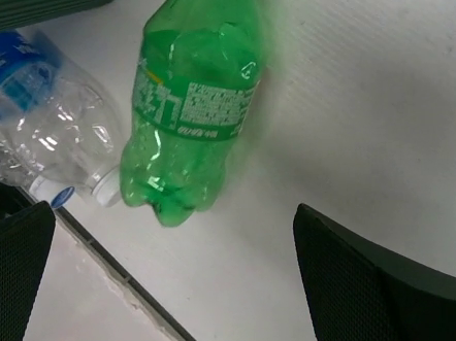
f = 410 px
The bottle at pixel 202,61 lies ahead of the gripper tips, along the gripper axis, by 6.7 cm.
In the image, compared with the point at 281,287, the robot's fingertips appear higher.
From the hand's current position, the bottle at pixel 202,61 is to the right.
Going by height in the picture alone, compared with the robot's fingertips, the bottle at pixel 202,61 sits higher.
